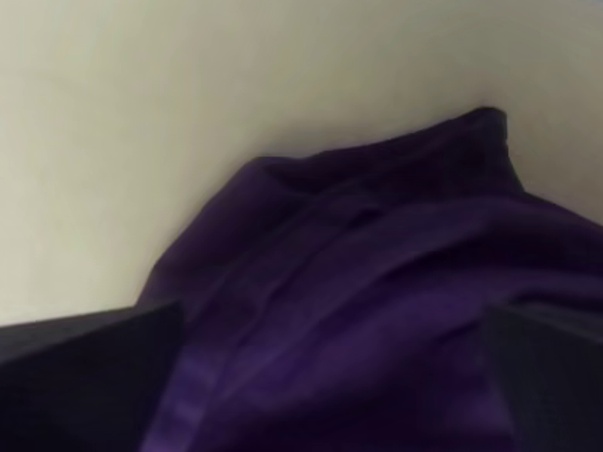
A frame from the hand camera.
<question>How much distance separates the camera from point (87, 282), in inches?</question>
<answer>7.0 inches</answer>
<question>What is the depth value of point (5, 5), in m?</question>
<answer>0.181 metres</answer>
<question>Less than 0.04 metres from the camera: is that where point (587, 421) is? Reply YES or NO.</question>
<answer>NO</answer>
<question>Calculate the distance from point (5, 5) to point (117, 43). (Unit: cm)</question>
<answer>5.7 centimetres</answer>
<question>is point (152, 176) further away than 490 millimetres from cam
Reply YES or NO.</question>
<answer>NO</answer>
